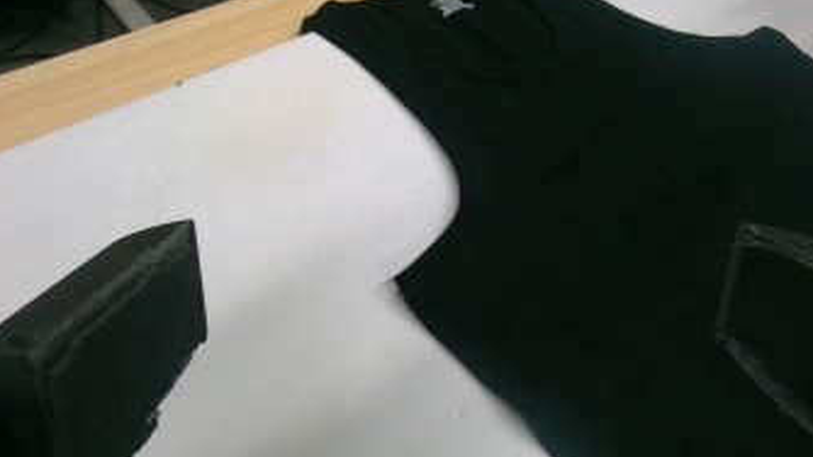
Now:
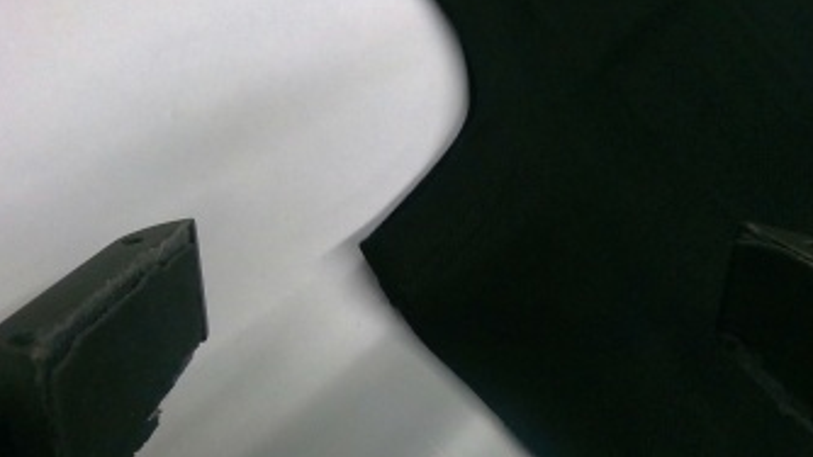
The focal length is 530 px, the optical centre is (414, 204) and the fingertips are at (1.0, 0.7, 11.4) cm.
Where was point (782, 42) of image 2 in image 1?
[673, 157]
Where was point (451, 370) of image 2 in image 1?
[460, 360]
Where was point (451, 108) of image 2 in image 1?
[448, 207]
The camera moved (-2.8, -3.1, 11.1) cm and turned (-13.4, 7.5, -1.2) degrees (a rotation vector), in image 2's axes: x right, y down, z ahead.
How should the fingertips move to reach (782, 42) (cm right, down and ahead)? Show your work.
Match in image 1: (673, 157)
Lens distortion: small
Without the rotation = (673, 157) rotated by (13.4, -7.5, 1.2) degrees = (604, 38)
Disparity in x = 604 - 782 = -178 px
Pixels from centre = 604 - 414 = 190 px
Depth = (focal length * move right - pixels from centre * move ahead) / disparity = (530 * (-2.8) - 190 * 11.1) / (-178) = (-1484 - 2109) / (-178) = -3593 / (-178) = 20.2 cm
Right of the camera ~ 14.2 cm
Down from the camera ~ -6.3 cm
Offset = (right, down, depth) - fingertips = (14.2, -6.3, 20.2) - (1.0, 0.7, 11.4) = (13.2, -7.0, 8.8) cm
Between the fingers? no
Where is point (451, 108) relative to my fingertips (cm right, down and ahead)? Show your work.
Match in image 1: (448, 207)
Lens distortion: small
Without the rotation = (448, 207) rotated by (13.4, -7.5, 1.2) degrees = (379, 81)
Disparity in x = 379 - 451 = -72 px
Pixels from centre = 379 - 414 = -35 px
Depth = (focal length * move right - pixels from centre * move ahead) / disparity = (530 * (-2.8) - (-35) * 11.1) / (-72) = (-1484 - (-388.5)) / (-72) = -1095.5 / (-72) = 15.2 cm
Right of the camera = (x - centre x) * depth / focal length = (451 - 414) * 15.2 / 530 = 1.1 cm
Down from the camera = (y - centre y) * depth / focal length = (108 - 204) * 15.2 / 530 = -2.8 cm
Offset = (right, down, depth) - fingertips = (1.1, -2.8, 15.2) - (1.0, 0.7, 11.4) = (0.1, -3.5, 3.8) cm
Between the fingers? no
